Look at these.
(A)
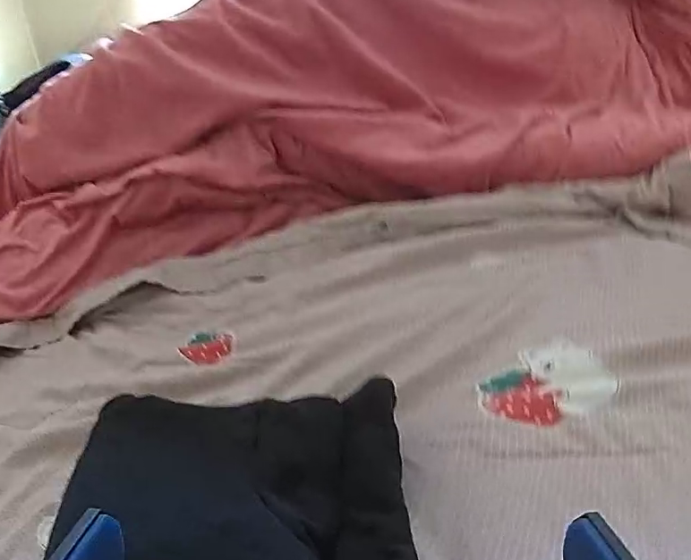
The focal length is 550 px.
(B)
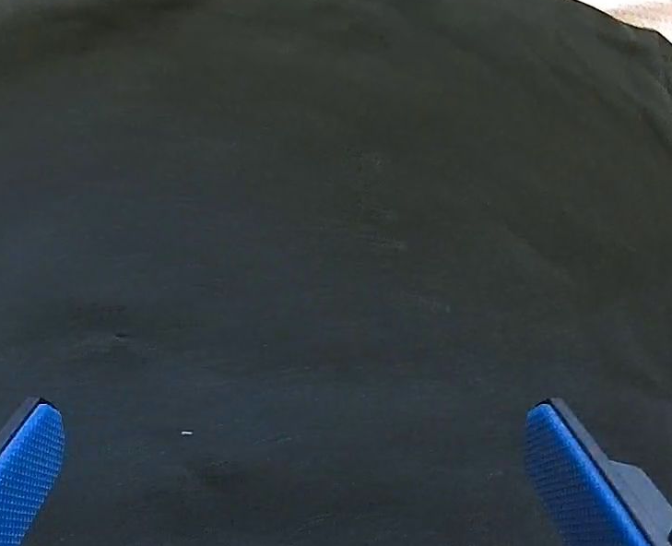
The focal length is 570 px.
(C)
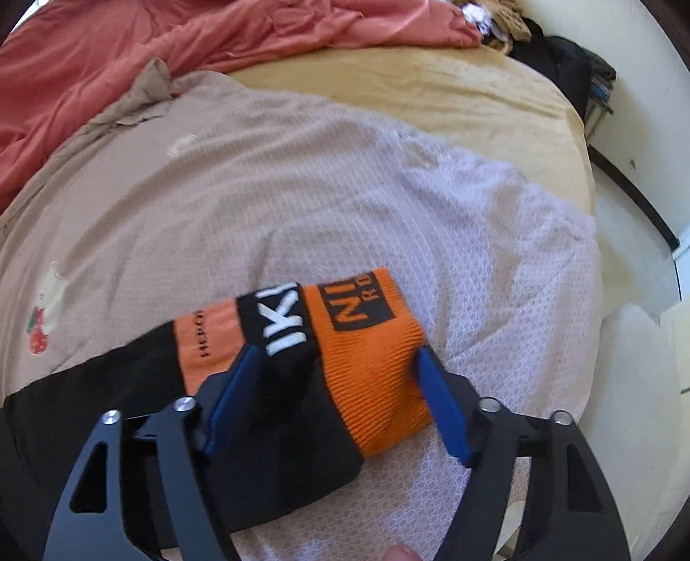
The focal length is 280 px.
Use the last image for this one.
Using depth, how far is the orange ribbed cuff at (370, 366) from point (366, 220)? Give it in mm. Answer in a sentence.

It's about 89 millimeters.

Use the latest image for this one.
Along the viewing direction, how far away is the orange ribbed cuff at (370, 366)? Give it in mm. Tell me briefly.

107 millimeters or so.

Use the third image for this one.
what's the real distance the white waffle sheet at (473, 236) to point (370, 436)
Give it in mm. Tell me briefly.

approx 124 millimeters

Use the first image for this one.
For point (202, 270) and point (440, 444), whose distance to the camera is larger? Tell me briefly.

Probably point (202, 270).

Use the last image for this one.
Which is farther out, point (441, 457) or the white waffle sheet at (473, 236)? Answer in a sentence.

The white waffle sheet at (473, 236) is further.

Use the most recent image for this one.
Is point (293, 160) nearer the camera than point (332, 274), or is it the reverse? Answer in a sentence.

Point (332, 274) is closest.

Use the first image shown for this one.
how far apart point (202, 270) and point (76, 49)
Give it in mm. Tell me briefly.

Somewhere around 2484 millimeters.

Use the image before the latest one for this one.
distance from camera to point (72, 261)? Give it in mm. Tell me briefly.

Roughly 146 millimeters from the viewpoint.

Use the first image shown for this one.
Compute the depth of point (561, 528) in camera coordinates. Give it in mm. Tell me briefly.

Looks like 251 millimeters.

